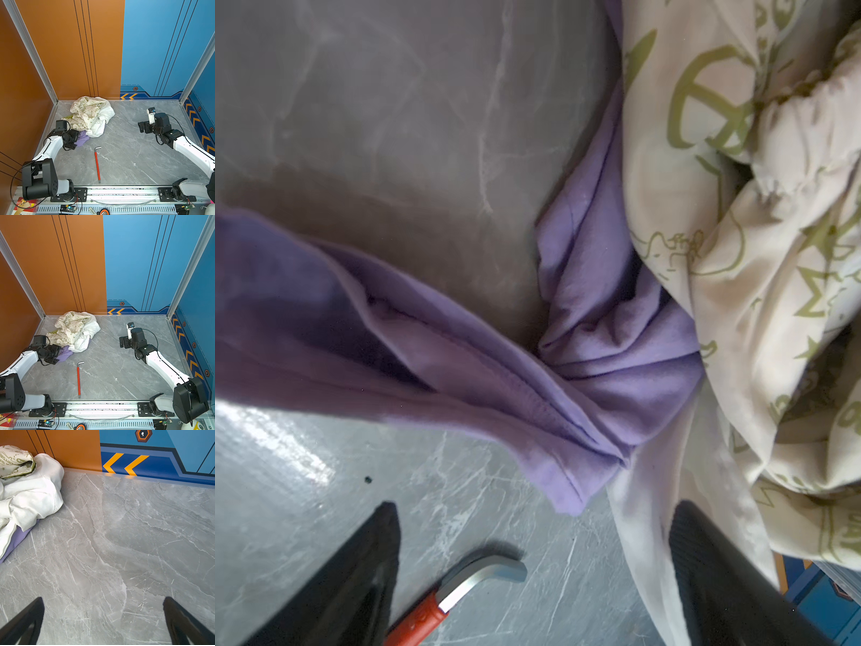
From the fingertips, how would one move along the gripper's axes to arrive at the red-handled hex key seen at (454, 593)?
Left by 4.4 centimeters, then down by 12.1 centimeters, then forward by 4.9 centimeters
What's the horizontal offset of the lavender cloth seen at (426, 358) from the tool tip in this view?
Left by 3.0 centimeters
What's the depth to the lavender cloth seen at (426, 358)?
10.0 centimeters
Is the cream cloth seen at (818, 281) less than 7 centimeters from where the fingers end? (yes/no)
No
